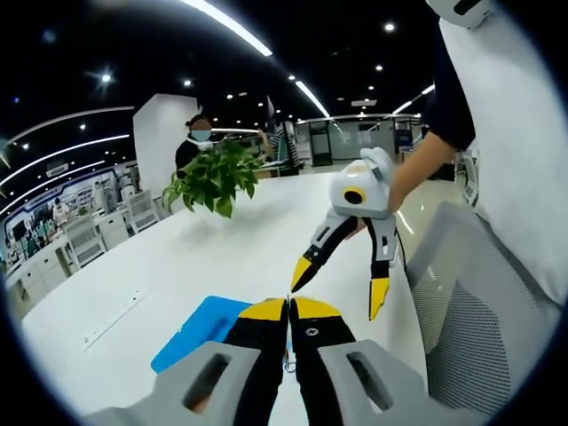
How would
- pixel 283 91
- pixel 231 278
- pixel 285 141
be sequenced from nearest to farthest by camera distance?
pixel 231 278 → pixel 285 141 → pixel 283 91

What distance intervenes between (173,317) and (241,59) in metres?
3.54

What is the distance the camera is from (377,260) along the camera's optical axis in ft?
0.66

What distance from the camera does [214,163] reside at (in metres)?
0.61

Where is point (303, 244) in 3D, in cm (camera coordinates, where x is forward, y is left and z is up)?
(51.0, -4.5, -8.4)

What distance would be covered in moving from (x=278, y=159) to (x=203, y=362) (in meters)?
2.04

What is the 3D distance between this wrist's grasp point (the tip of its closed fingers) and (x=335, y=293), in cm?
23.2

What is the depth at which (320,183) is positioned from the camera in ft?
4.26

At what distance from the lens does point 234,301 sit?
256mm

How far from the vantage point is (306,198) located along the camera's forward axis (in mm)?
962

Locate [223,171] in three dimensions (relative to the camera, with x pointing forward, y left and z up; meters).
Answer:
(0.595, 0.217, 0.143)

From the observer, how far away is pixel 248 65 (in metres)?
2.53

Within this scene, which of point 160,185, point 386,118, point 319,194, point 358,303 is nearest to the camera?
point 358,303

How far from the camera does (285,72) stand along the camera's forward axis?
117.91 inches

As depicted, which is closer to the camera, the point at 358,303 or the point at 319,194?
the point at 358,303

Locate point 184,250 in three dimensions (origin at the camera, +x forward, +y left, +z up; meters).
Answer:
(0.560, 0.351, -0.124)

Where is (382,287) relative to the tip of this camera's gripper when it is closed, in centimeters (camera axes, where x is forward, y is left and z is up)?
(6.9, -10.7, -2.6)

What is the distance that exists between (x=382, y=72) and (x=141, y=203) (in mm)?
5259

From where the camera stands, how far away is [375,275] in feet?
0.64

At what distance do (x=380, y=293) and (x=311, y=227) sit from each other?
0.43m

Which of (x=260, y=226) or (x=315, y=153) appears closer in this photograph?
(x=260, y=226)

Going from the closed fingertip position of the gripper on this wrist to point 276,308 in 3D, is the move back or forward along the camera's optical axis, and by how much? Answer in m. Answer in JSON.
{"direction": "back", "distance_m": 0.021}

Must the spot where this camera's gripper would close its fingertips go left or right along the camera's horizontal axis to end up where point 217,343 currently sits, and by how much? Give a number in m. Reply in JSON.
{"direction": "left", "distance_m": 0.030}

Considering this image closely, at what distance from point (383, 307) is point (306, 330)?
26.0cm

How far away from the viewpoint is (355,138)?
5.01 m

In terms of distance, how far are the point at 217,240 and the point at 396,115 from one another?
605.0 cm

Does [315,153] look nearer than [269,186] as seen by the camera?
No
